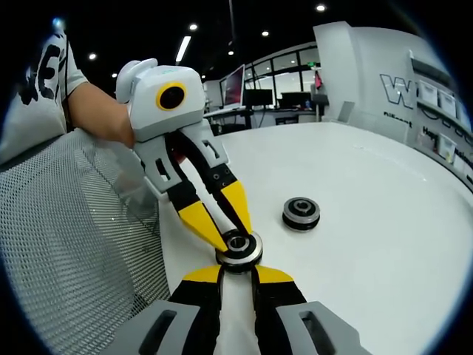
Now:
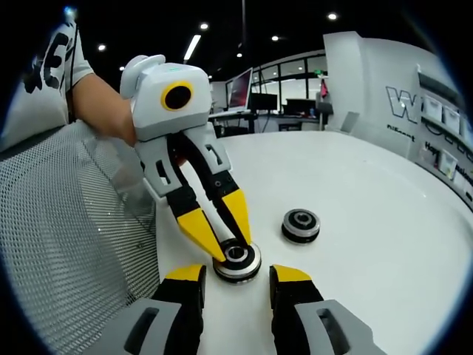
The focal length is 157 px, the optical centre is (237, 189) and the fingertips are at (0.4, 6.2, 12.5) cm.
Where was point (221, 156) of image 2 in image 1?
[218, 150]
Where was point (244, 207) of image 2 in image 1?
[244, 198]
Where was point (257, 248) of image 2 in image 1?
[258, 237]
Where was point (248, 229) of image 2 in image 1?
[249, 219]
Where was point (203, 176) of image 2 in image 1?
[202, 171]
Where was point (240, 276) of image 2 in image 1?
[242, 264]
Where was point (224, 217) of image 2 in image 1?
[224, 209]
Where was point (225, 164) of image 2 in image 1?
[223, 158]
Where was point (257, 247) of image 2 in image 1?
[258, 236]
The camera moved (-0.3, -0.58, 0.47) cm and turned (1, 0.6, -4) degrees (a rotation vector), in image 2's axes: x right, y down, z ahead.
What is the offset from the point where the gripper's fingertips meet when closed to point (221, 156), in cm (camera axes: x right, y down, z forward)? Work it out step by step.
Match in image 1: (218, 150)
Lens distortion: small
With the camera's turn undone = (218, 150) rotated by (-1, -0.6, 4) degrees = (219, 152)
Shift in y = 152 − 156 = -4 px, too small to triangulate
Depth by eye ≈ 14.2 cm
Right of the camera = (x − centre x) × depth / focal length = (221 − 237) × 14.2 / 157 = -1.4 cm
Down from the camera = (y − centre y) × depth / focal length = (156 − 189) × 14.2 / 157 = -3.0 cm
From the fingertips = (right, down, depth) − fingertips = (-1.4, -3.0, 14.2) − (0.4, 6.2, 12.5) = (-1.8, -9.2, 1.7) cm
Would the fingertips close on that exact spot? no
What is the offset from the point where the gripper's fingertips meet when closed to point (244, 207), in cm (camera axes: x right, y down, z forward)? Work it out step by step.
Match in image 1: (244, 198)
Lens distortion: small
With the camera's turn undone = (244, 198) rotated by (-1, -0.6, 4) degrees = (242, 201)
Shift in y = 201 − 207 = -6 px, too small to triangulate
Depth by eye ≈ 13.6 cm
Right of the camera = (x − centre x) × depth / focal length = (244 − 237) × 13.6 / 157 = 0.6 cm
Down from the camera = (y − centre y) × depth / focal length = (207 − 189) × 13.6 / 157 = 1.6 cm
From the fingertips = (right, down, depth) − fingertips = (0.6, 1.6, 13.6) − (0.4, 6.2, 12.5) = (0.2, -4.6, 1.1) cm
Would the fingertips close on that exact spot? no
